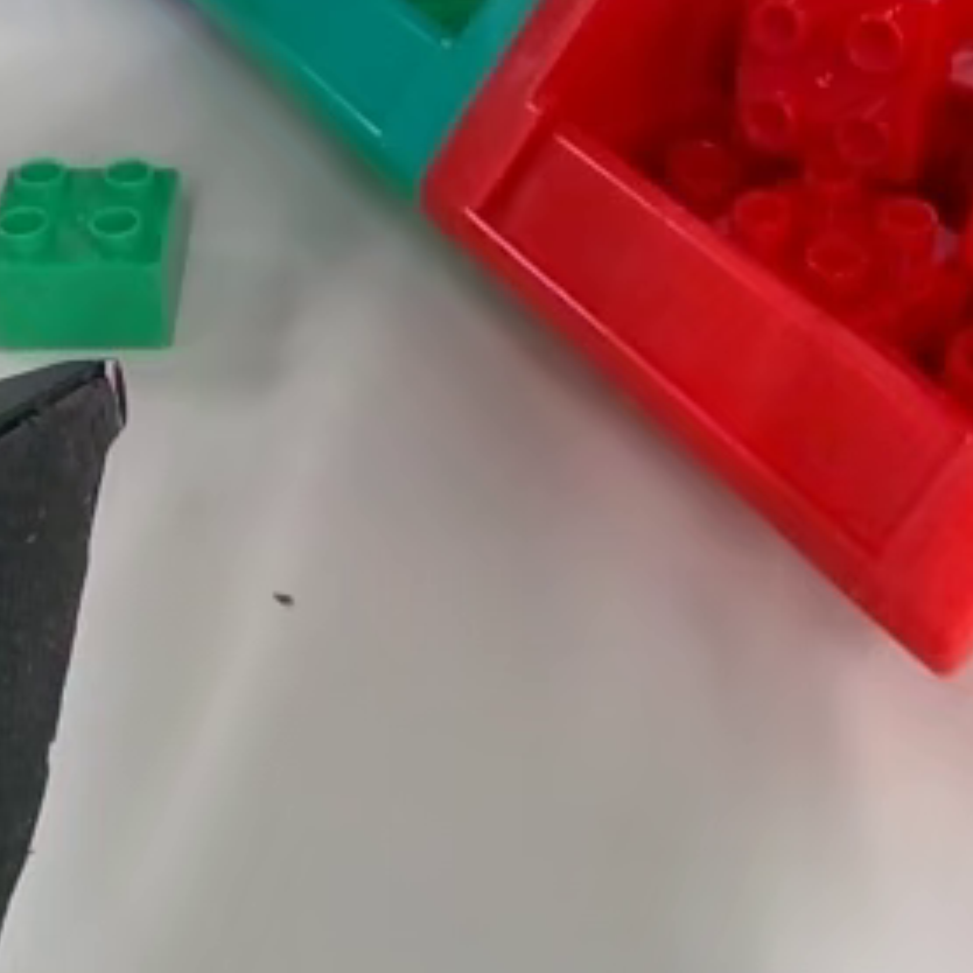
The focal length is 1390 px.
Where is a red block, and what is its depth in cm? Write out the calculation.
Pixel: (845, 54)
Opposite edges: (739, 60), (945, 80)
Apparent size = sqrt((945 - 739)^2 + (80 - 60)^2) = 207 px
Real size: about 3.4 cm
Distance = focal length * real size / apparent size = 1390 * 3.4 / 207 = 22.8 cm
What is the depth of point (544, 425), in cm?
24.5
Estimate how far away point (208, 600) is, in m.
0.212
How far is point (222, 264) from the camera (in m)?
0.269
